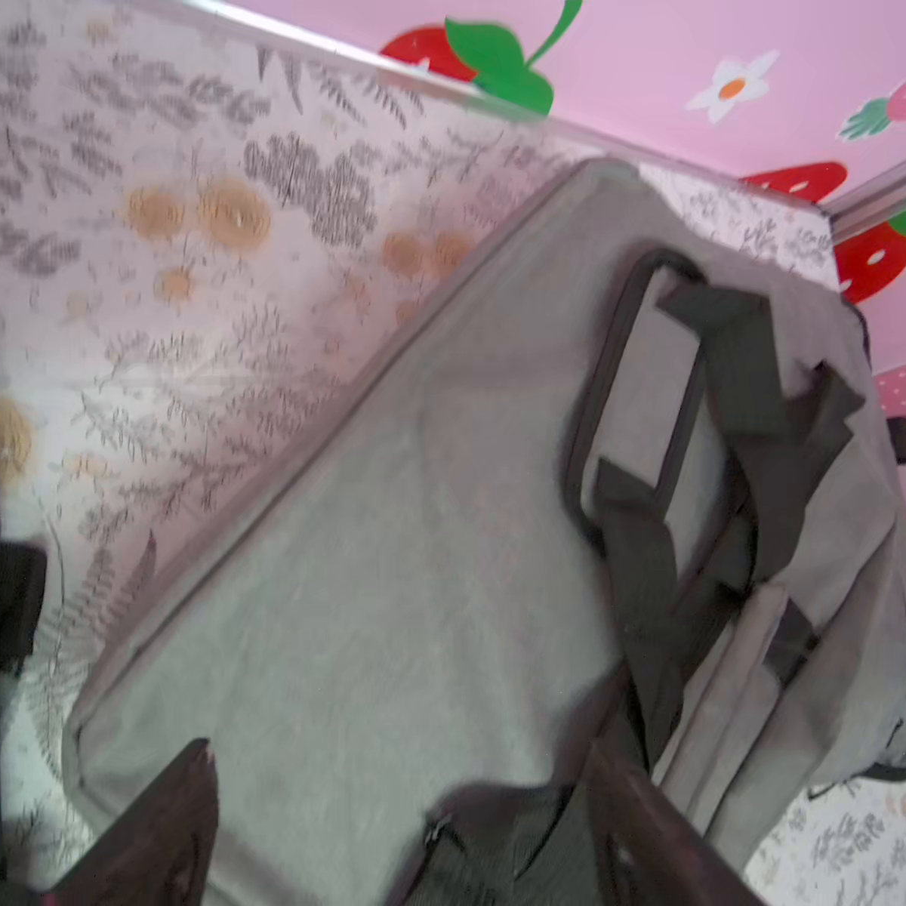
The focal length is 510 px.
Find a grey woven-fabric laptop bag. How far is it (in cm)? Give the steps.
Location: (577, 539)
Edge pixels: (320, 416), (755, 845)
Apparent size = sqrt((755 - 320)**2 + (845 - 416)**2) = 611 px
Real size ~ 31.1 cm
Distance = focal length * real size / apparent size = 510 * 31.1 / 611 = 26.0 cm
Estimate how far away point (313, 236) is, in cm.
30.1
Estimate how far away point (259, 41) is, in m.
0.307
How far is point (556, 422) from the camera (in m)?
0.261
